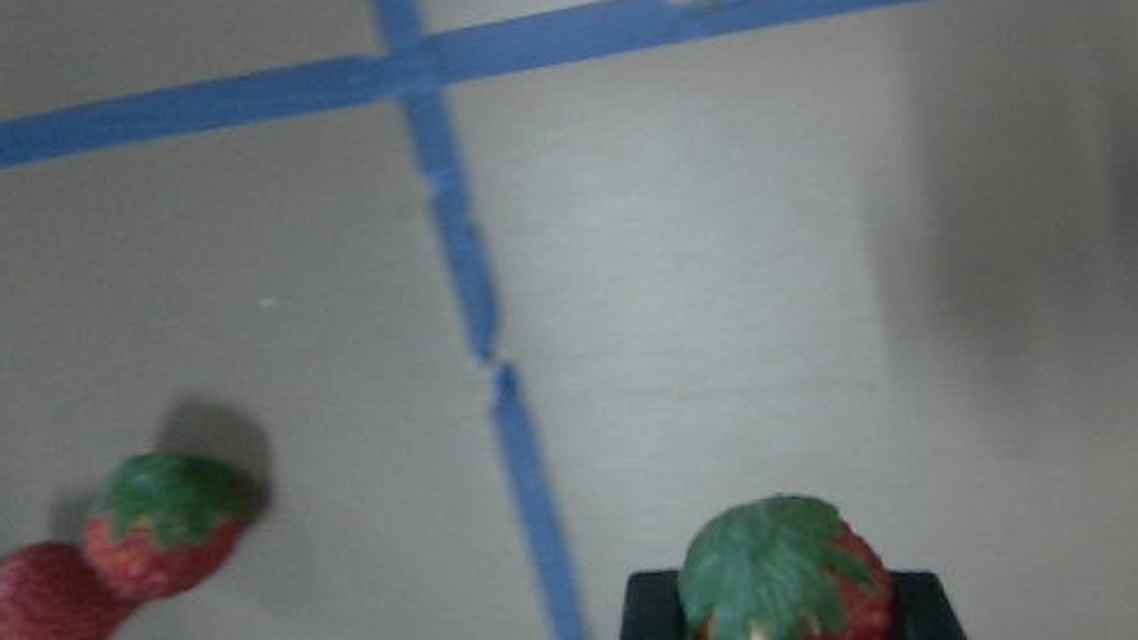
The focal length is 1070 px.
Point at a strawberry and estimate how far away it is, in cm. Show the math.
Location: (782, 588)
Edge pixels: (686, 631), (891, 614)
Size in pixels = sqrt((891 - 686)^2 + (631 - 614)^2) = 206 px
Physical size ≈ 2.8 cm
Distance from the camera = focal length * physical size / size in pixels = 1070 * 2.8 / 206 = 14.5 cm
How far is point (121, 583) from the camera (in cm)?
23.3
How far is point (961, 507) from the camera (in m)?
0.214
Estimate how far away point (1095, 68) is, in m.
0.183
